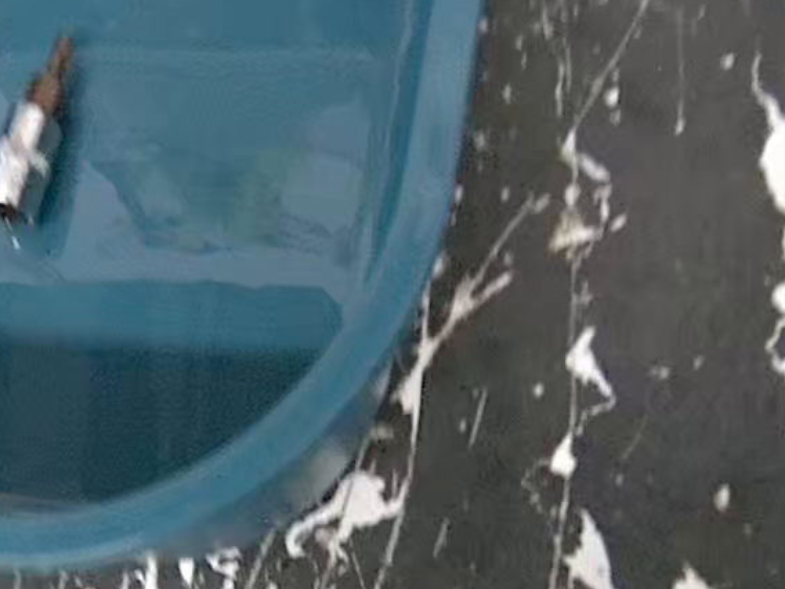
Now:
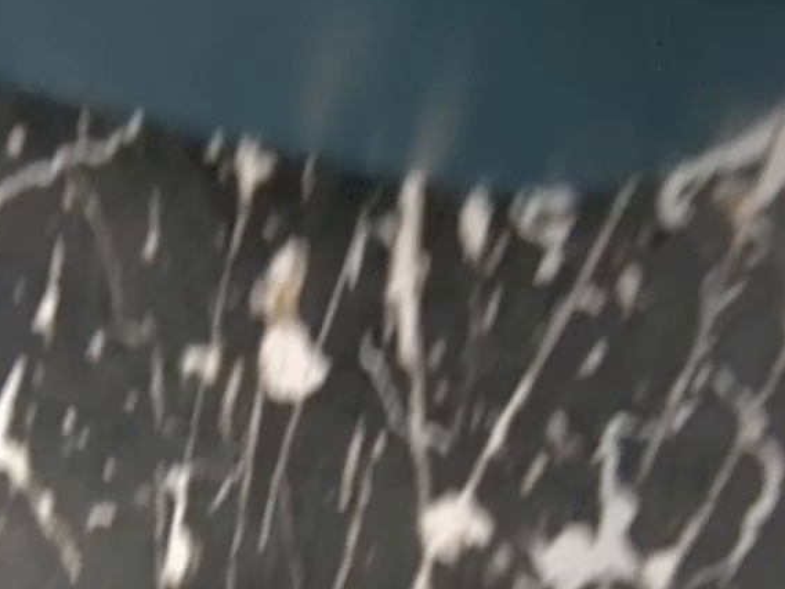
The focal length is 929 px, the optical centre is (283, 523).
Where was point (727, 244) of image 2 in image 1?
[325, 563]
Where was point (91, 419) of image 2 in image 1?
out of view
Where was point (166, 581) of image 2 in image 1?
out of view
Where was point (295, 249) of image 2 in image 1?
out of view
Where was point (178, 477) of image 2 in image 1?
out of view
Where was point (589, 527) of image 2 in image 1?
out of view
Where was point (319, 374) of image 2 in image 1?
out of view
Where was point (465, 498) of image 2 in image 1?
out of view
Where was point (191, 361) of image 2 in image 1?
out of view
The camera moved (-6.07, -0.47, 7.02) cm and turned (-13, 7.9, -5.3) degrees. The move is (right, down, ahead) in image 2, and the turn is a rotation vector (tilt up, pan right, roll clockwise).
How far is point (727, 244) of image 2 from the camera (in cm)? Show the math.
Same point in image 1: (325, 563)
Lens distortion: small, but non-square pixels can throw off triangulation
Depth ~ 9.7 cm
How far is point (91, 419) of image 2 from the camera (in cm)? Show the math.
Same point in image 1: out of view, so can't triangulate
Depth ~ 9.9 cm
